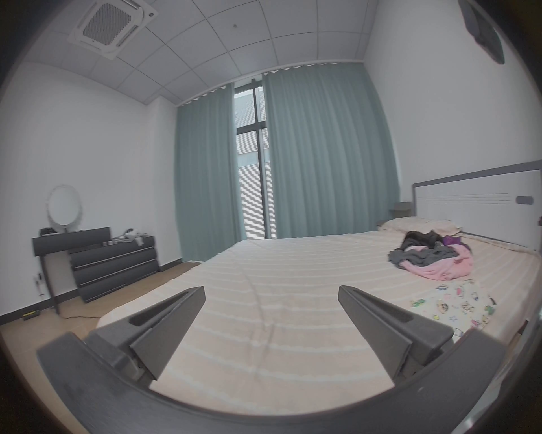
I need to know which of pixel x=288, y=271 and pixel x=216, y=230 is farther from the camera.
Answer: Pixel x=216, y=230
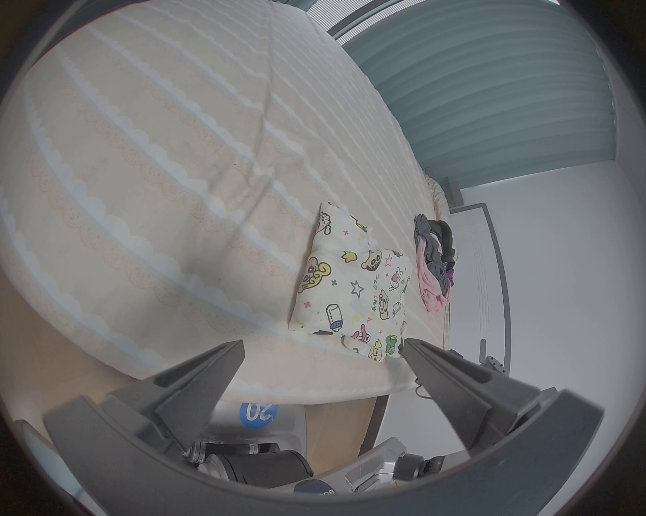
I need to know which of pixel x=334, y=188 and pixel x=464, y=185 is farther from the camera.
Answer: Pixel x=464, y=185
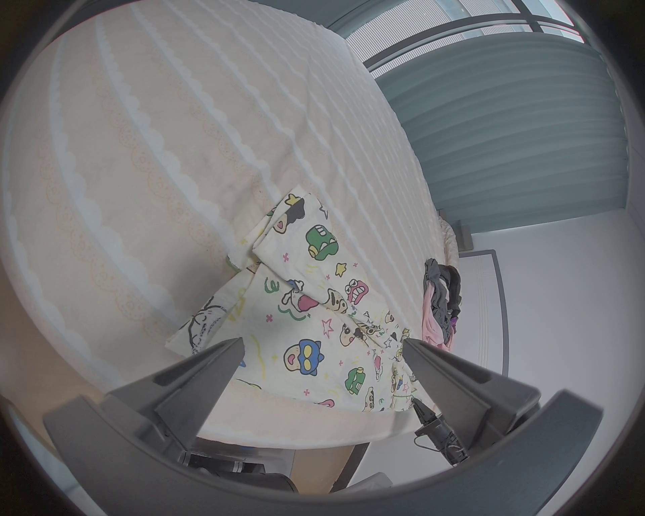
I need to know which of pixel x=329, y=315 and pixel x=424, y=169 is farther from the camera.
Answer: Pixel x=424, y=169
